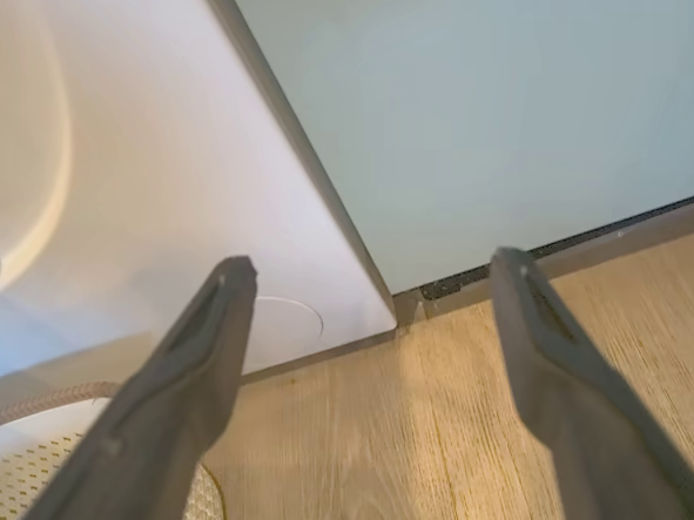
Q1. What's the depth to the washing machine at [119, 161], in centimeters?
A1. Roughly 34.0 cm.

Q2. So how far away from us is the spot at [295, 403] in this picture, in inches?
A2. It's about 21.5 in away.

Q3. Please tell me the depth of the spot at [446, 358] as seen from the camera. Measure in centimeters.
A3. The depth is 51.7 cm.

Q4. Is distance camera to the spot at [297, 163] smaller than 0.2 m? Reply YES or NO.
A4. NO

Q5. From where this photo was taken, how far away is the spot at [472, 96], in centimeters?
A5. About 33.0 cm from the camera.

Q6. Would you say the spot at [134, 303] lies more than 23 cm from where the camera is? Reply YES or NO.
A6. YES

